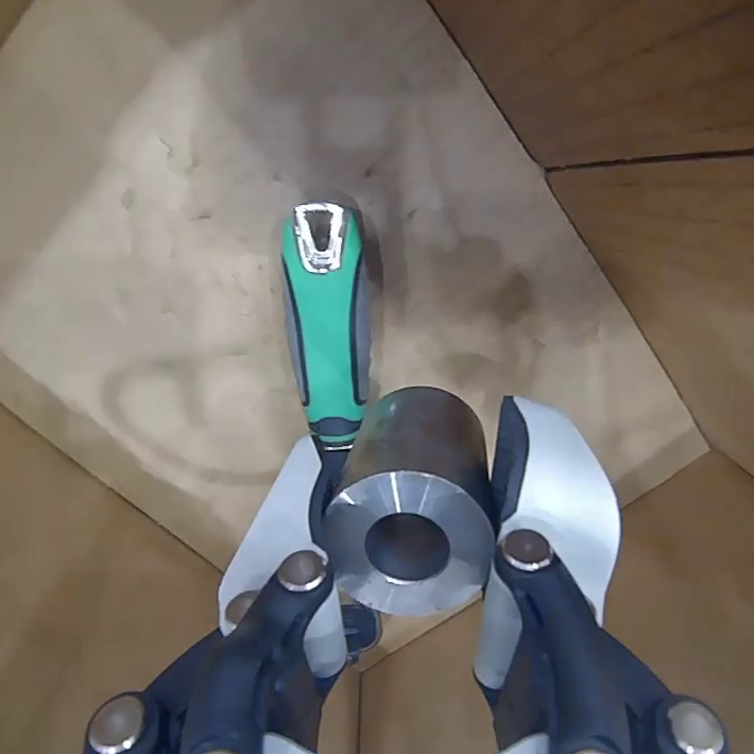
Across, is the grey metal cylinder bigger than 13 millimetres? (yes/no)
Yes
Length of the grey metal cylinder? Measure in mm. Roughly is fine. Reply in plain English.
I make the grey metal cylinder about 51 millimetres.
